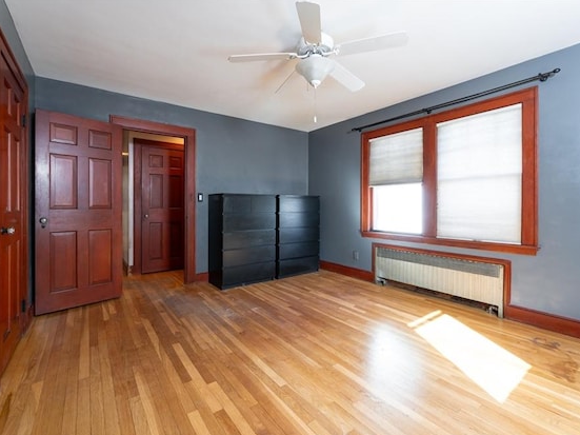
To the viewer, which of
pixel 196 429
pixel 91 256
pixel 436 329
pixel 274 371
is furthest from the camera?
pixel 91 256

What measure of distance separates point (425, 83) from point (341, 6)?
66.9 inches

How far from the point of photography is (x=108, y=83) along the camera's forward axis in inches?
120

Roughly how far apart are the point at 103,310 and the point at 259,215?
7.06ft

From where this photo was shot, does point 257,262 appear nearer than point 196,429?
No

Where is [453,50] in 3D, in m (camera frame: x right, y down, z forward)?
(1.44, -1.48, 2.46)

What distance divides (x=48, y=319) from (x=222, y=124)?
3157 mm

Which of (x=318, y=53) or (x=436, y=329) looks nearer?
(x=318, y=53)

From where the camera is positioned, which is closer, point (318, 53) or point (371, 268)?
point (318, 53)

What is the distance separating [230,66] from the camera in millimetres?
2698

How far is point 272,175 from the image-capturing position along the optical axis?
4728mm

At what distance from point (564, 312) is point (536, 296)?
21 centimetres

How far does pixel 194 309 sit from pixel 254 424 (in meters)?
1.79

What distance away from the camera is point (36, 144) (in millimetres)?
2623

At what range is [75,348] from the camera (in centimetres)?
207

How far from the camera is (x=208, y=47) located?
93.3 inches

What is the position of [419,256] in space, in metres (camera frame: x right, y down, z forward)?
(1.63, 0.49, 3.48)

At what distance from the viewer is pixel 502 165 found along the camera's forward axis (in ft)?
9.29

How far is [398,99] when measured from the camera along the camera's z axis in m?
3.58

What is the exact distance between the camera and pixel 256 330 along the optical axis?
2.44 meters

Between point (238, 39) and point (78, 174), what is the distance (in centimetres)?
217

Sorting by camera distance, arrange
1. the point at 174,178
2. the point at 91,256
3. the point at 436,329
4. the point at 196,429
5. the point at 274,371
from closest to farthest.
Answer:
the point at 196,429 < the point at 274,371 < the point at 436,329 < the point at 91,256 < the point at 174,178

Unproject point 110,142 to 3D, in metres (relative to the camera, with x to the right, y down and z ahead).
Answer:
(-2.06, -0.85, 3.07)
